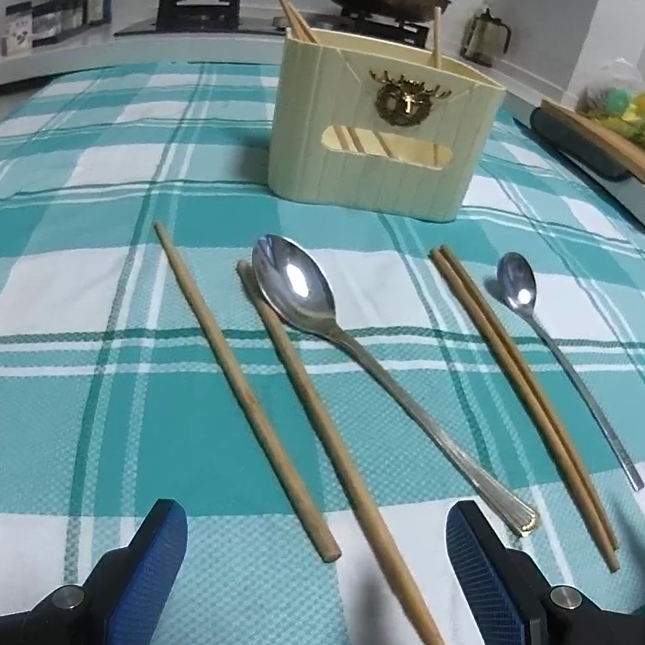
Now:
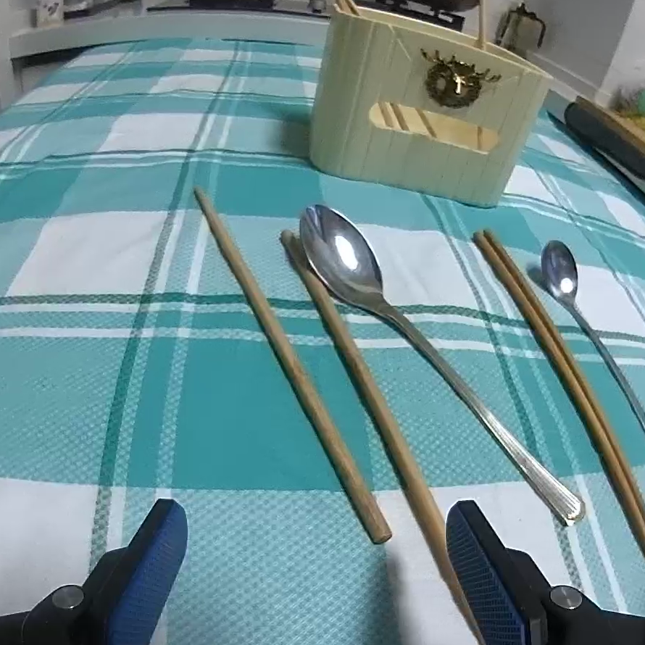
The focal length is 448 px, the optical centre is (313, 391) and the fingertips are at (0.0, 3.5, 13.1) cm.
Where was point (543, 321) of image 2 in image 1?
[498, 334]
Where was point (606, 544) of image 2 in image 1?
[564, 552]
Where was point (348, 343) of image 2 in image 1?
[299, 370]
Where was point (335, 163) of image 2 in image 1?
[291, 188]
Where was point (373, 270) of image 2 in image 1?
[325, 296]
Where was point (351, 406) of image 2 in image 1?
[302, 432]
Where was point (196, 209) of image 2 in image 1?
[155, 244]
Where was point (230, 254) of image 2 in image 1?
[187, 288]
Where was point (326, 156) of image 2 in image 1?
[283, 181]
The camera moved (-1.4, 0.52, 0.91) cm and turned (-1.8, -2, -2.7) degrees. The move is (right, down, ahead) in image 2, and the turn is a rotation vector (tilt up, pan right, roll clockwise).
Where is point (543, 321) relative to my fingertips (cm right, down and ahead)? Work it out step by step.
Same point in image 1: (498, 334)
Lens distortion: too large to triangulate
Estimated depth: about 23.9 cm
Right of the camera: about 13.6 cm
Down from the camera: about -4.2 cm
Offset = (right, down, depth) - fingertips = (13.6, -4.2, 23.9) - (0.0, 3.5, 13.1) = (13.6, -7.7, 10.8) cm
Would closing now pinch that exact spot? no
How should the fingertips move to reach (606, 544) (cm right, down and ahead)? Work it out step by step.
Same point in image 1: (564, 552)
Lens distortion: too large to triangulate
Estimated depth: about 15.6 cm
Right of the camera: about 12.7 cm
Down from the camera: about 6.7 cm
Offset = (right, down, depth) - fingertips = (12.7, 6.7, 15.6) - (0.0, 3.5, 13.1) = (12.7, 3.2, 2.5) cm
Would closing now pinch that exact spot? no
